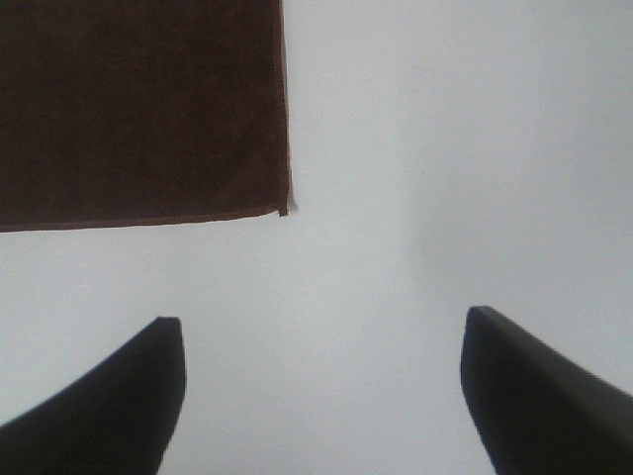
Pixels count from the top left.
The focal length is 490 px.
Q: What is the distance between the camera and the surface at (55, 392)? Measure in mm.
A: It's 336 millimeters away.
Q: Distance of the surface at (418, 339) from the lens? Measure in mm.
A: The depth is 276 millimeters.
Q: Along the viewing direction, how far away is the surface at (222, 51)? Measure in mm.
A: It's roughly 302 millimeters from the lens.
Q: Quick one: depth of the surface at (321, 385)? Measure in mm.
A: Roughly 290 millimeters from the viewpoint.
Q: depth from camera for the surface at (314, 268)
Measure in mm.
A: The surface at (314, 268) sits about 291 millimeters away.
